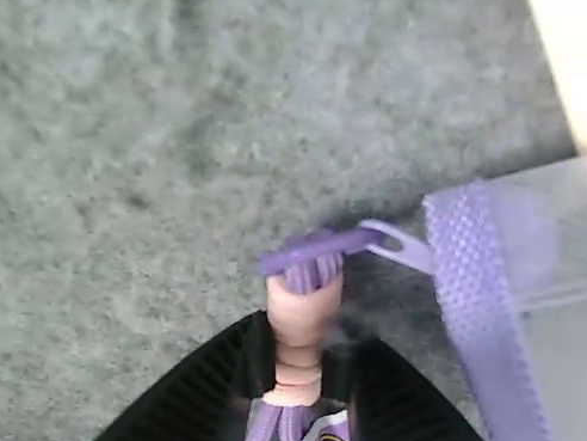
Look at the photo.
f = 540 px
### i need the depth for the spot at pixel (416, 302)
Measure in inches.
4.8

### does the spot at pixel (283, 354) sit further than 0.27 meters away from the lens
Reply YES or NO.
NO

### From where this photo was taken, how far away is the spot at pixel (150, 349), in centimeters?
13.9

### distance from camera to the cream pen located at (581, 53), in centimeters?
8.6

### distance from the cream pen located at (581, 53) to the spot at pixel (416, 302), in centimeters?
6.1

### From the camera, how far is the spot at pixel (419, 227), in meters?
0.113

